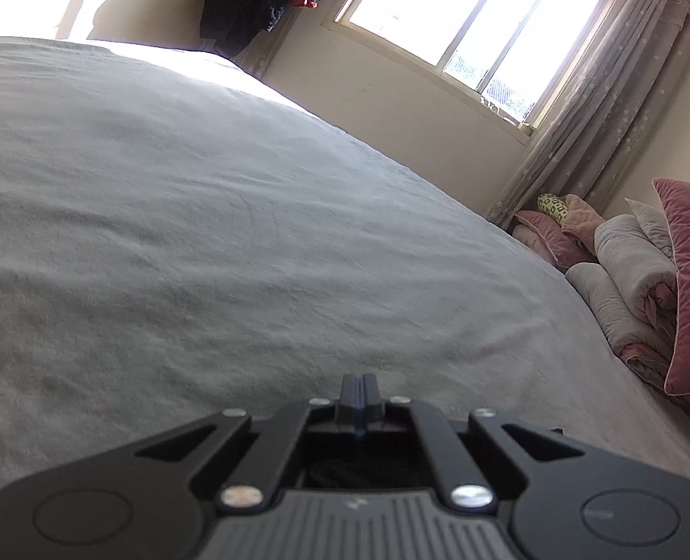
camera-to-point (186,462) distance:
66 millimetres
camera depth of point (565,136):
1889 millimetres
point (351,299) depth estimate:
322 millimetres
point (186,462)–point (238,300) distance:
181 millimetres
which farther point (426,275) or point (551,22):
point (551,22)
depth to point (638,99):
1721 millimetres
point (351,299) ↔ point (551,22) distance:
2634 millimetres
